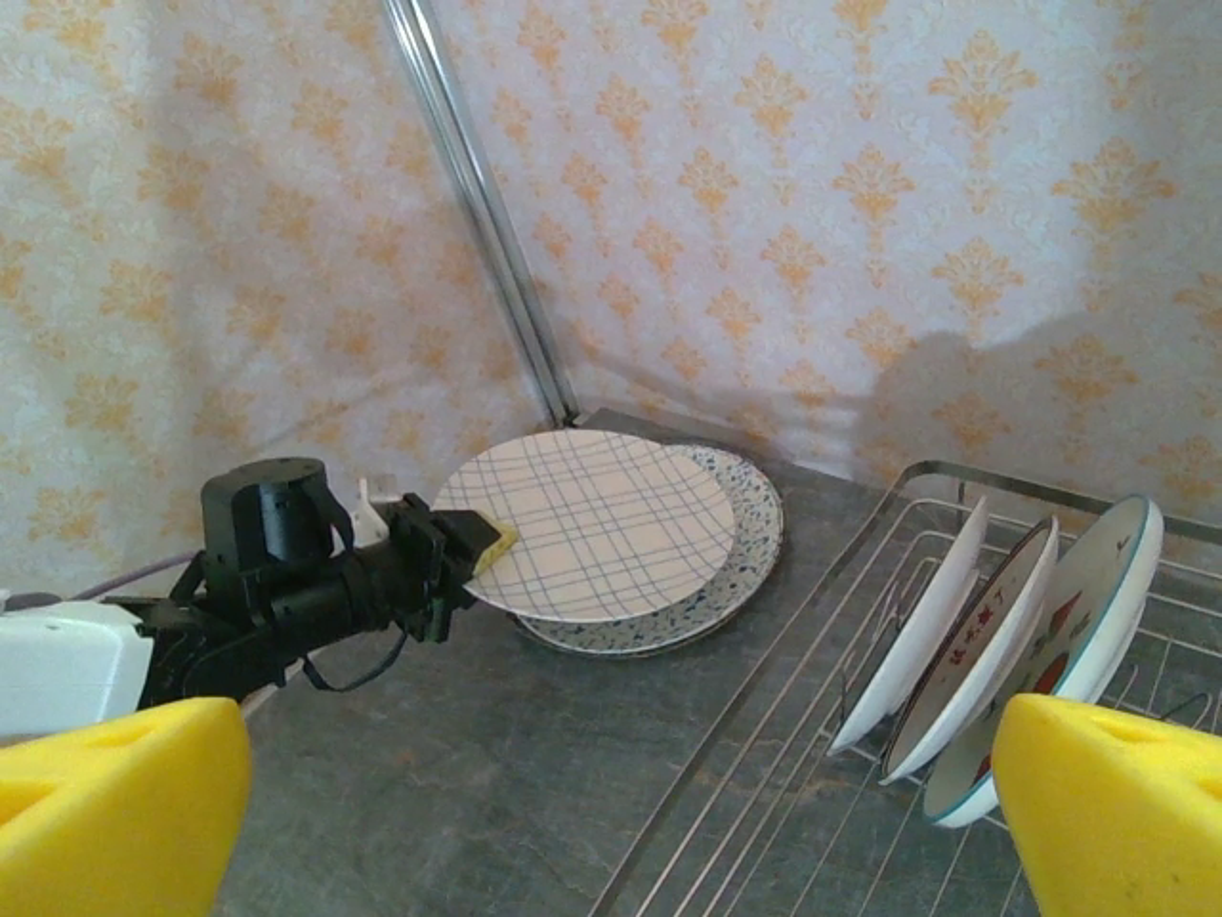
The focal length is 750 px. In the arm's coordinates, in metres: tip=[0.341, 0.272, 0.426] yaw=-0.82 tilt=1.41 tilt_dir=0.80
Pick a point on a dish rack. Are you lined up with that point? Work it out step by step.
Dish rack: pixel (770, 826)
Going straight down, the gripper lands: below the picture
Error right in the picture ≈ -0.007 m
Error up in the picture ≈ 0.191 m
Picture right, in the arm's axes = (cos(yaw), sin(yaw)) = (cos(-0.82), sin(-0.82)) = (0.682, -0.731)
Picture up, in the arm's axes = (-sin(yaw), cos(yaw)) = (0.731, 0.682)
Move = error right × picture right + error up × picture up = -0.007 × (0.682, -0.731) + 0.191 × (0.731, 0.682) = (0.135, 0.135) m
Goal = tip + move = (0.341, 0.272) + (0.135, 0.135) = (0.476, 0.407) m
Distance to move = √(0.135² + 0.135²) = 0.191 m
Lined up (within 0.02 m)? 0.191 ≥ 0.02, so no
